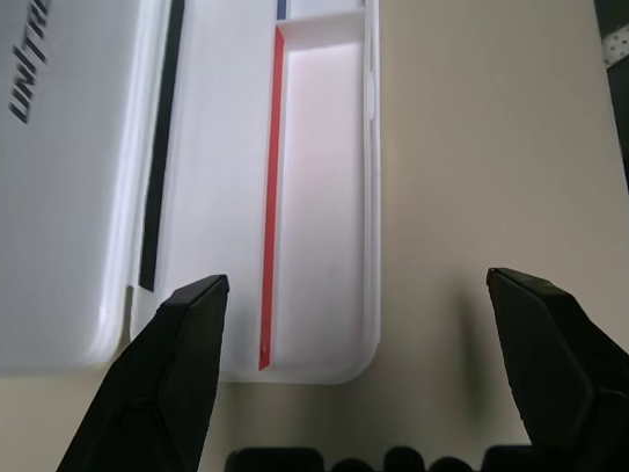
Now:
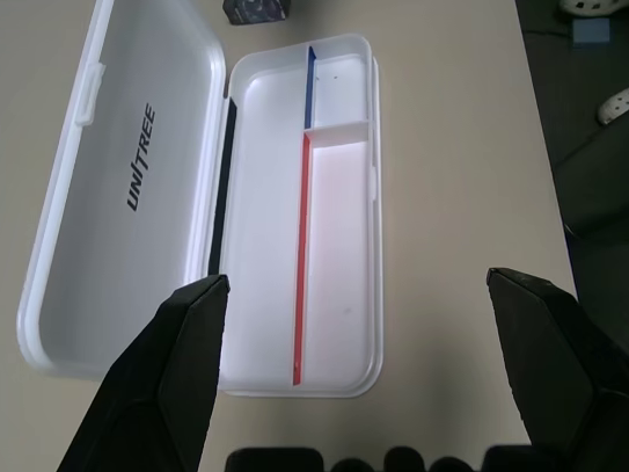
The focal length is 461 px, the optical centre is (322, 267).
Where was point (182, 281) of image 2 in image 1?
[110, 226]
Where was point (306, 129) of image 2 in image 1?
[279, 20]
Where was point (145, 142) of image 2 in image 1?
[39, 19]
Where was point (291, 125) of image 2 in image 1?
[259, 13]
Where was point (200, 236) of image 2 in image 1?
[135, 166]
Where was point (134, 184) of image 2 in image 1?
[23, 83]
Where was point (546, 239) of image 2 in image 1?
[599, 178]
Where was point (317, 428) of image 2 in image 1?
[292, 424]
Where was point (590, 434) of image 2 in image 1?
on the gripper
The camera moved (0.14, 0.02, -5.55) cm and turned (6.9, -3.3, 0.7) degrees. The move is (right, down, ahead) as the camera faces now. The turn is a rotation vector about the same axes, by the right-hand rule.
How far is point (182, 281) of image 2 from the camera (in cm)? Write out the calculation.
Same point in image 1: (110, 226)
Lens distortion: small
Without the rotation = (110, 226) rotated by (-6.9, 3.3, -0.7) degrees = (142, 284)
Parallax in x = 142 - 182 = -40 px
Pixels from centre = 142 - 322 = -180 px
Depth = (focal length * move right - pixels from centre * move ahead) / parallax = (461 * 0.14 - (-180) * (-5.55)) / (-40) = (64.54 - 999) / (-40) = -934.46 / (-40) = 23.4 cm
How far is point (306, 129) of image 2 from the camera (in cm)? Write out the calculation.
Same point in image 1: (279, 20)
Lens distortion: small
Without the rotation = (279, 20) rotated by (-6.9, 3.3, -0.7) degrees = (305, 89)
Parallax in y = 89 - 129 = -40 px
Pixels from centre = 89 - 267 = -178 px
Depth = (focal length * move down - pixels from centre * move ahead) / parallax = (461 * 0.02 - (-178) * (-5.55)) / (-40) = (9.22 - 987.9) / (-40) = -978.68 / (-40) = 24.5 cm
